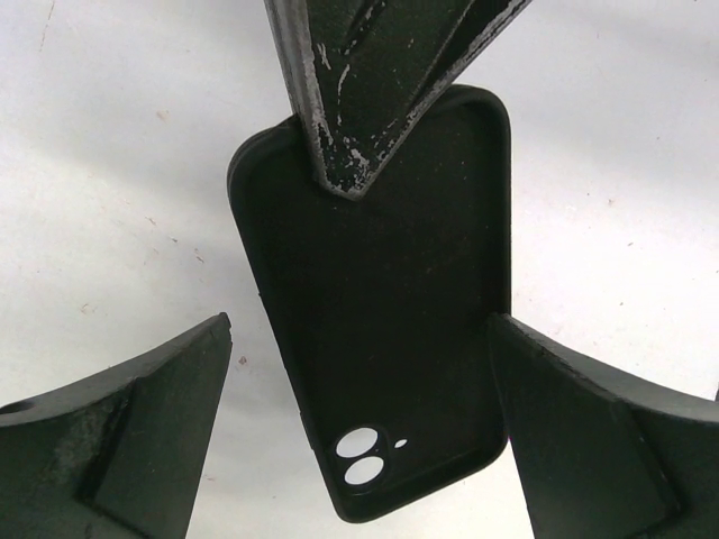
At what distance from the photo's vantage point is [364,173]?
0.108m

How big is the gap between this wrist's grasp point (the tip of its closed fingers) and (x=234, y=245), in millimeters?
105

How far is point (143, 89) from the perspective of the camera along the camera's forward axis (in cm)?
22.3

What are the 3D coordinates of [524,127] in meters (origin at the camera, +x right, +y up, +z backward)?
(0.084, 0.077, -0.229)

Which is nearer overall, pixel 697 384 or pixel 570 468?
pixel 570 468

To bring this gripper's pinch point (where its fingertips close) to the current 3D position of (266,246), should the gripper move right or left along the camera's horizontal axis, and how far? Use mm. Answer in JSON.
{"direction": "left", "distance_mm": 24}

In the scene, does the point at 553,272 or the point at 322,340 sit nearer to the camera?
the point at 322,340

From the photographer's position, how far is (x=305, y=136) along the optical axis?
104 mm

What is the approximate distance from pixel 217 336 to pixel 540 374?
0.095 metres

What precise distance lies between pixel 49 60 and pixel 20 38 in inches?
0.68

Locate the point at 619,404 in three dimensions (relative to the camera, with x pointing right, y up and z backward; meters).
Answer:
(0.044, -0.023, -0.074)

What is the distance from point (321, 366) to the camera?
0.464ft

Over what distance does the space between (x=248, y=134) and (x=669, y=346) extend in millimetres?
251

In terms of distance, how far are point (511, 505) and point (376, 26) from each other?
9.45 inches

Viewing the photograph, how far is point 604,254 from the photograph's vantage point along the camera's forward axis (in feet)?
0.762

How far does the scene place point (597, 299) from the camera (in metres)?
0.233

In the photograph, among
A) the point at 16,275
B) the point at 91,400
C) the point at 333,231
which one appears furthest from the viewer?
the point at 16,275

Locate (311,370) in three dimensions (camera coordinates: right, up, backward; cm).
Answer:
(-1.7, -3.1, -14.1)

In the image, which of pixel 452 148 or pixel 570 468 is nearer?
pixel 570 468

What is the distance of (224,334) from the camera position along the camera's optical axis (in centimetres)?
14.5

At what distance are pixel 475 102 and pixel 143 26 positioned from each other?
0.194 metres

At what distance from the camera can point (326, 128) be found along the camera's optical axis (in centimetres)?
9.8

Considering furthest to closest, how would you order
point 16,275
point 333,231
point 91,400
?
point 16,275 → point 333,231 → point 91,400

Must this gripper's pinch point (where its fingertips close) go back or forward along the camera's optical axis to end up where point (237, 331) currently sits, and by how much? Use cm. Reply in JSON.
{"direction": "forward", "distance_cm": 7.7}

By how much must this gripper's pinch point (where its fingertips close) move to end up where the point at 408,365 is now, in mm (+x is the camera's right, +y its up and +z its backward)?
(17, -14, -3)

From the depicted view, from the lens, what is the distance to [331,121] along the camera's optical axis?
97mm

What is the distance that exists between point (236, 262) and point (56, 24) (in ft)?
0.496
